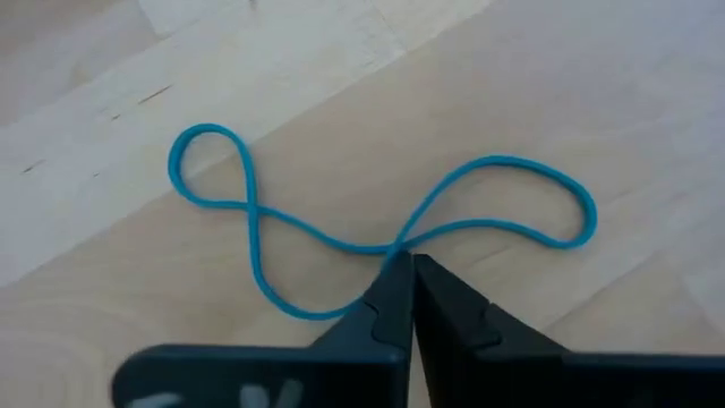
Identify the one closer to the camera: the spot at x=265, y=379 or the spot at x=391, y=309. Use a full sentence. Out of the spot at x=265, y=379 and the spot at x=391, y=309, closest to the camera is the spot at x=265, y=379.
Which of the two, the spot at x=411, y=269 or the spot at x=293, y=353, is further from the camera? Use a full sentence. Between the spot at x=411, y=269 and the spot at x=293, y=353, the object deeper in the scene is the spot at x=411, y=269.
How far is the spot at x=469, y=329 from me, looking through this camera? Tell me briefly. Measured from the camera, the spot at x=469, y=329 is 0.064m away.
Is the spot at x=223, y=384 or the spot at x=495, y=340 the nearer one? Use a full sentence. Of the spot at x=495, y=340 and the spot at x=223, y=384, the one nearer the lens is the spot at x=223, y=384.
